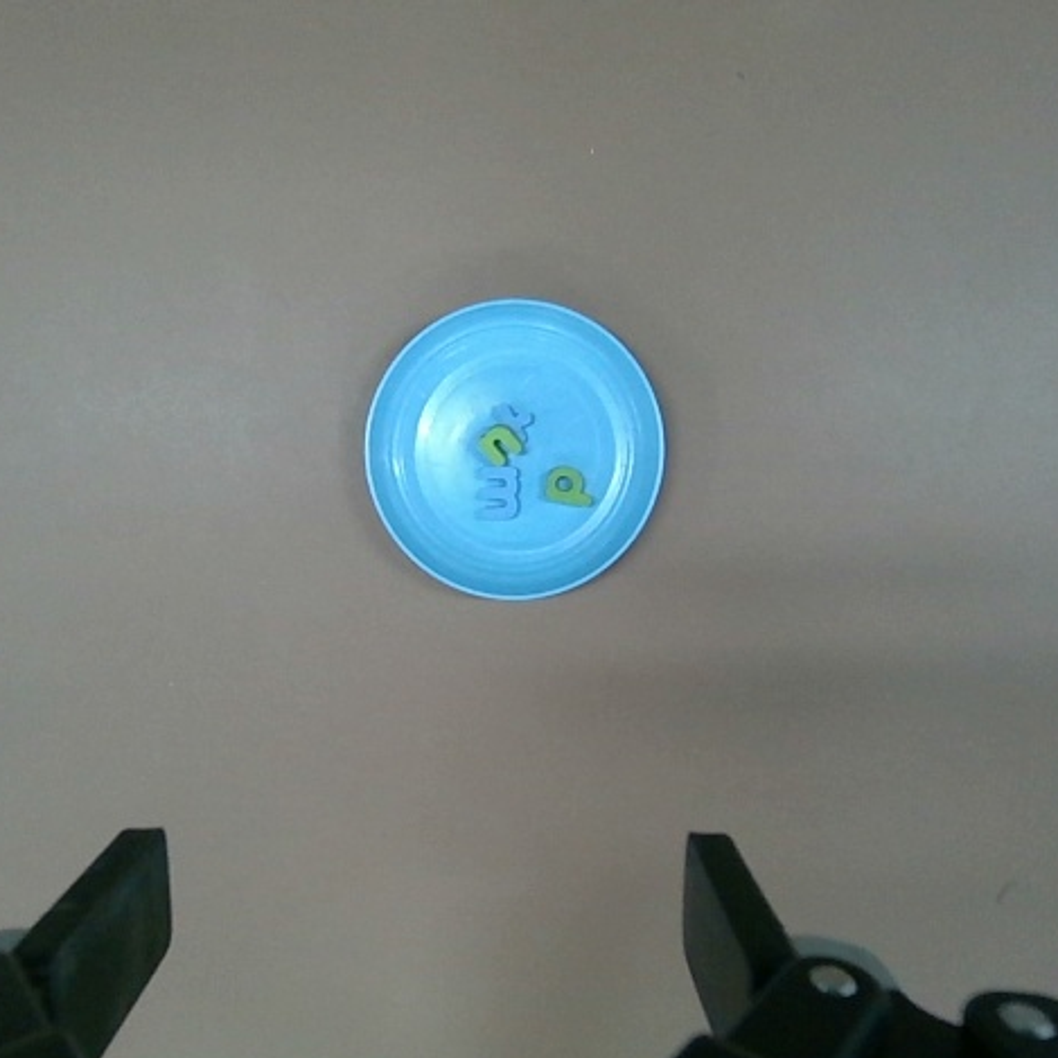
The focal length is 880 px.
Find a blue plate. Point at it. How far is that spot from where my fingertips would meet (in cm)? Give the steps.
Where the fingertips would meet: pixel (425, 881), depth ≈ 16.4 cm
Blue plate: pixel (515, 429), depth ≈ 59.8 cm
Ahead = object depth - fingertip depth = 59.8 - 16.4 = 43.4 cm
Right of the fingertips ≈ 3.4 cm
Down from the fingertips ≈ -14.5 cm
Distance = √(ahead² + right² + down²) = √(43.4² + 3.4² + (-14.5)²) = 45.9 cm
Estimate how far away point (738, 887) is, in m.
0.127
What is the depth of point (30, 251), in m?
0.599
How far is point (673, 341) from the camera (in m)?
0.595
